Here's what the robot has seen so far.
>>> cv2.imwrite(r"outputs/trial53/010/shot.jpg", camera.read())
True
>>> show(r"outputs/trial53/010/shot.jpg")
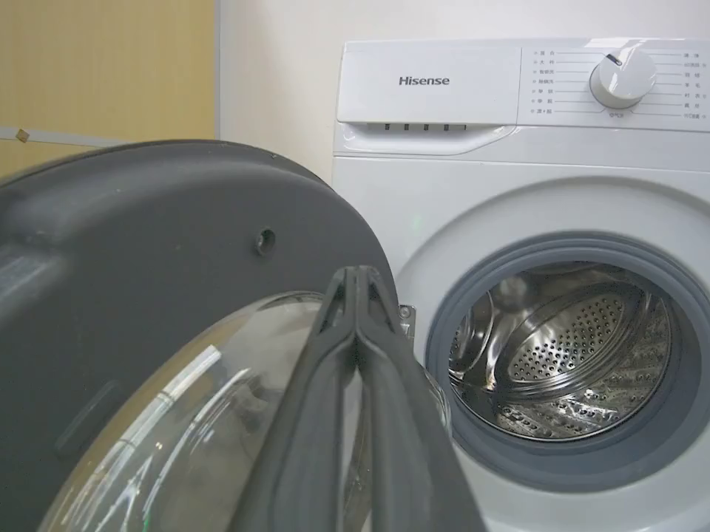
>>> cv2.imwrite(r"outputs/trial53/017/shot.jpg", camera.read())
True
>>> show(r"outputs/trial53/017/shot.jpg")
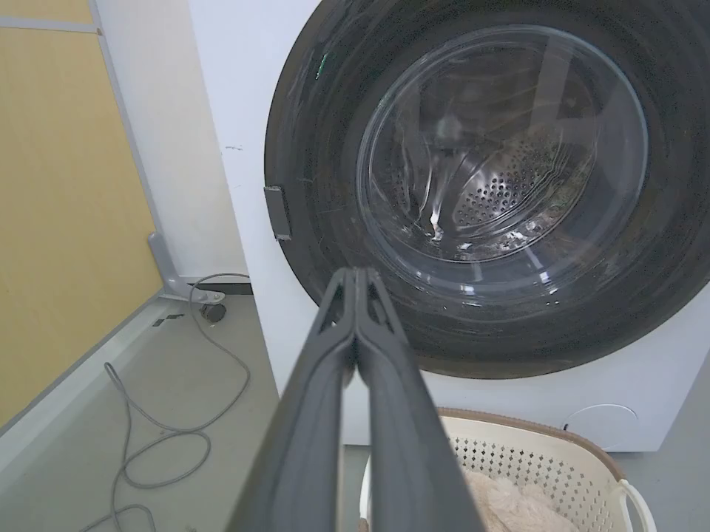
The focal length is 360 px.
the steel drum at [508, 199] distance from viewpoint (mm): 451
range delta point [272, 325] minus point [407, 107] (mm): 135
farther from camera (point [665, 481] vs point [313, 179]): point [665, 481]
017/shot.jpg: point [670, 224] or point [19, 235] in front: point [670, 224]
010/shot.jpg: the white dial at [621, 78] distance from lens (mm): 344
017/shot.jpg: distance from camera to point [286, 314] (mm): 510
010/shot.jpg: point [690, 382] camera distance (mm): 404
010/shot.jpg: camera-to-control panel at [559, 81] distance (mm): 367
